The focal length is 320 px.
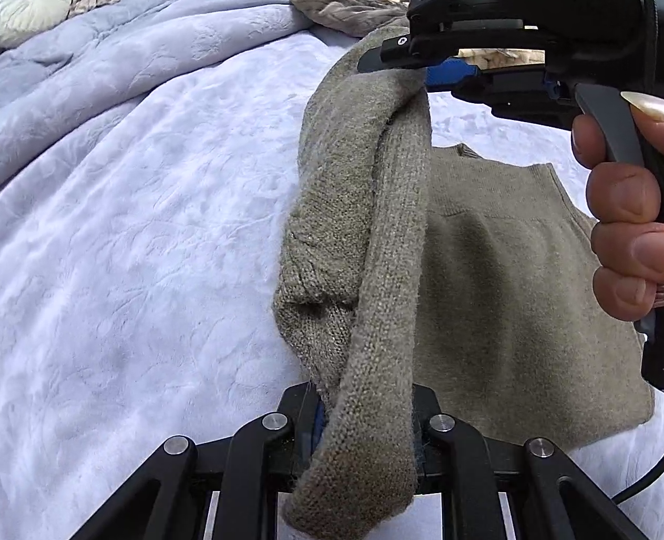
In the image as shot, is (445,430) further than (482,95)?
No

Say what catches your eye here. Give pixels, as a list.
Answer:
- brown knit sweater (505,286)

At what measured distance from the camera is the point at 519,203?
0.747 feet

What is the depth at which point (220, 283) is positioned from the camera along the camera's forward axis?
0.690 ft

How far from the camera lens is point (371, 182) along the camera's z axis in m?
0.10

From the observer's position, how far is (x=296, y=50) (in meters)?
0.44

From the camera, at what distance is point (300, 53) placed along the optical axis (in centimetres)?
43.1

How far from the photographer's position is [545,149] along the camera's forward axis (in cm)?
35.1

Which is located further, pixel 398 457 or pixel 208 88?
pixel 208 88

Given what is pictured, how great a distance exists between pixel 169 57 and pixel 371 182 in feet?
1.47

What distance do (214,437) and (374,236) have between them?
0.15 m

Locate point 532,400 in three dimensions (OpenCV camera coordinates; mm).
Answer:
(108, 71, 142)

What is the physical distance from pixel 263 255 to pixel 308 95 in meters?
0.23

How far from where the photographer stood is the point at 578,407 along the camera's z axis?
0.13 meters

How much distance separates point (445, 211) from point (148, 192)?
24.5 cm

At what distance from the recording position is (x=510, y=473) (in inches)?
2.23

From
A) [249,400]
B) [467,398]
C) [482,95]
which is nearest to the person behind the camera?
[482,95]

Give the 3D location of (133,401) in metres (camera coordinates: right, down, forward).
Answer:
(-0.125, 0.079, 0.162)
